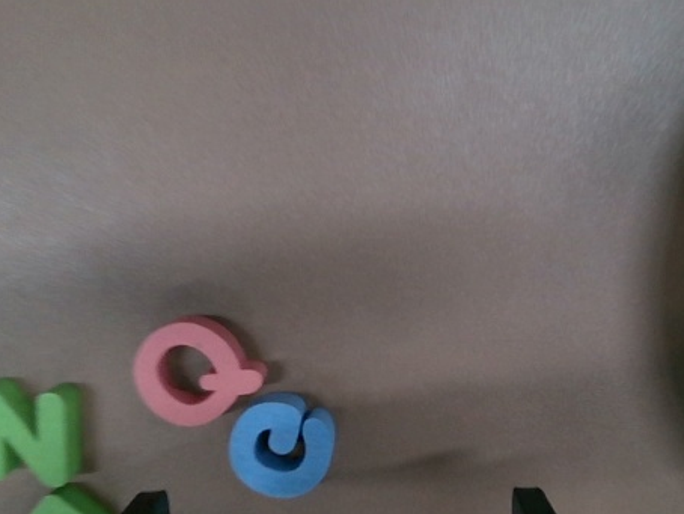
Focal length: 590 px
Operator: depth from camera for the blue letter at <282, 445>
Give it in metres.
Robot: About 0.177m from the camera.
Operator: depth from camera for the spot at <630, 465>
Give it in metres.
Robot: About 0.172m from the camera.
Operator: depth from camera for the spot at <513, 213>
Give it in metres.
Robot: About 0.167m from the camera.
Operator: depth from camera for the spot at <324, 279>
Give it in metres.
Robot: About 0.176m from the camera.
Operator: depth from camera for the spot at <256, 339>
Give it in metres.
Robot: About 0.181m from the camera.
